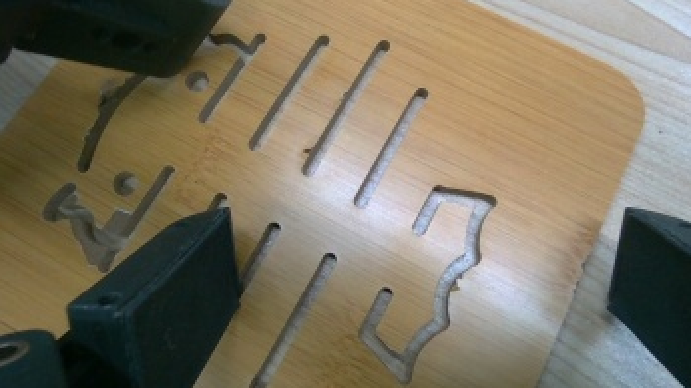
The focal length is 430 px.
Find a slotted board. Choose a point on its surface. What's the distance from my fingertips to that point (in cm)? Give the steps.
Where the fingertips would meet: at (421, 224), depth ≈ 11.2 cm
Slotted board: at (524, 132), depth ≈ 10.9 cm
Forward = object depth - fingertip depth = 10.9 - 11.2 = -0.3 cm
Right of the fingertips ≈ 2.6 cm
Down from the fingertips ≈ -2.3 cm
Straight-line distance = sqrt(forward^2 + right^2 + down^2) = sqrt((-0.3)^2 + 2.6^2 + (-2.3)^2) = 3.5 cm
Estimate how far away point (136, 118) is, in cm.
11.0
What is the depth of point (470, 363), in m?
0.097
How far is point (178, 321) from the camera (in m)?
0.064
